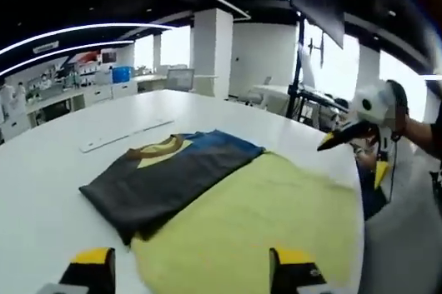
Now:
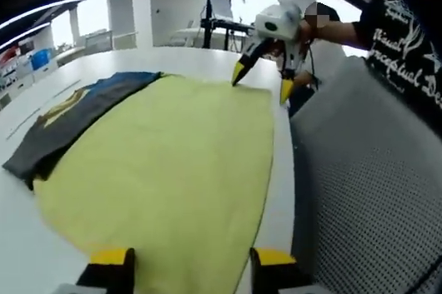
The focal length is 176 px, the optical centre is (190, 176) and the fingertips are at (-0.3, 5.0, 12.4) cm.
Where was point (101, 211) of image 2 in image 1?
out of view
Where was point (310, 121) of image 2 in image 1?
[379, 232]
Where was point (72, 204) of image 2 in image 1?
[183, 283]
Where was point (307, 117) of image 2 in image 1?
[376, 229]
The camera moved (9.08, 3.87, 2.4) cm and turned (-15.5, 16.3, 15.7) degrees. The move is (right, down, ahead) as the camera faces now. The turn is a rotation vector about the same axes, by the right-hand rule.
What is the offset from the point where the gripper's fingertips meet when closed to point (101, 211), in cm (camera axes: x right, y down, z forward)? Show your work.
Match in image 1: out of view, so can't triangulate
Depth by eye: about 14.4 cm
Right of the camera: about -8.1 cm
Down from the camera: about 3.2 cm
From the fingertips = (right, down, depth) - fingertips = (-8.1, 3.2, 14.4) - (-0.3, 5.0, 12.4) = (-7.8, -1.8, 2.0) cm
Between the fingers? no
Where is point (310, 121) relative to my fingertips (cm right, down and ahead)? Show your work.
Match in image 1: (379, 232)
Lens distortion: too large to triangulate
Depth by eye: about 20.6 cm
Right of the camera: about 17.7 cm
Down from the camera: about -8.2 cm
From the fingertips = (right, down, depth) - fingertips = (17.7, -8.2, 20.6) - (-0.3, 5.0, 12.4) = (18.0, -13.2, 8.2) cm
Between the fingers? no
